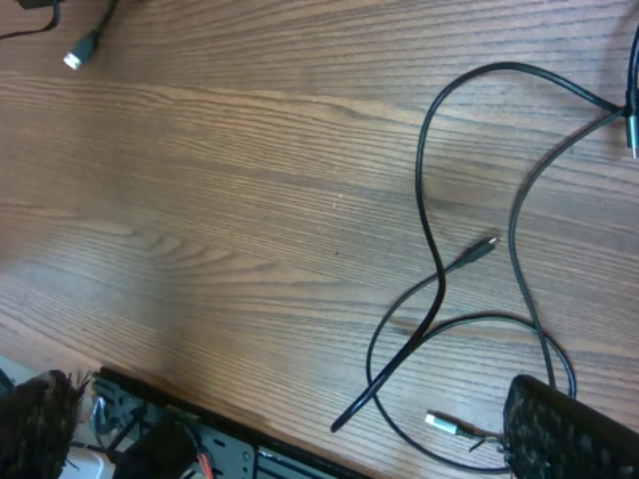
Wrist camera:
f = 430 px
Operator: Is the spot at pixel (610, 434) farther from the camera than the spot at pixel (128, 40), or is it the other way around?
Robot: the spot at pixel (128, 40)
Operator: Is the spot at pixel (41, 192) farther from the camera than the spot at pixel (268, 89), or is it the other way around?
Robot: the spot at pixel (41, 192)
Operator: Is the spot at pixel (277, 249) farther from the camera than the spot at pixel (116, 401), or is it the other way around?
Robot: the spot at pixel (116, 401)
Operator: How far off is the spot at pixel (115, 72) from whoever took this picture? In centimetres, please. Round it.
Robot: ~45 cm
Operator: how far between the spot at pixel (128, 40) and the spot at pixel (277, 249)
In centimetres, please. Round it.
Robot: ~27 cm
